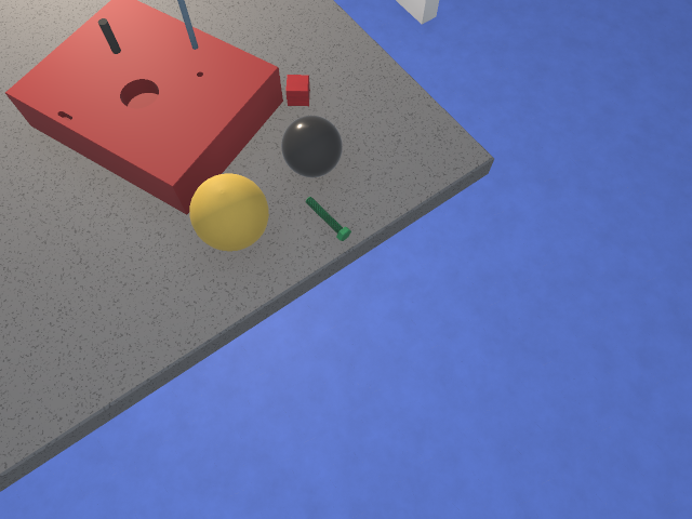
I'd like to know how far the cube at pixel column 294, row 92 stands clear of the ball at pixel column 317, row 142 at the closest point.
about 1.8 inches
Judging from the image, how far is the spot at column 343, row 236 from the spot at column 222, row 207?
about 4.4 inches
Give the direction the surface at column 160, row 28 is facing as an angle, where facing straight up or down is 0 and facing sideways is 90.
about 0°
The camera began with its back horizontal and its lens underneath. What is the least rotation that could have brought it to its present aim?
about 26°
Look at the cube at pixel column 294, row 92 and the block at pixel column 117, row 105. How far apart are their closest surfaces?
about 0.2 inches
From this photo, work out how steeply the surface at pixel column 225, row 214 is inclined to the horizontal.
about 34°
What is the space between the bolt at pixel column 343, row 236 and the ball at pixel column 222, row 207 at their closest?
about 1.6 inches
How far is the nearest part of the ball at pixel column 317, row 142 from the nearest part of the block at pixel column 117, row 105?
about 1.6 inches
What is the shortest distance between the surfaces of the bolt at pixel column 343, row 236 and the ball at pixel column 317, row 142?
about 0.7 inches
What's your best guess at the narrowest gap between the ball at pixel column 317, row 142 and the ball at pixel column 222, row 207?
about 1.6 inches
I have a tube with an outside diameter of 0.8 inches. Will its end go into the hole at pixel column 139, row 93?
yes
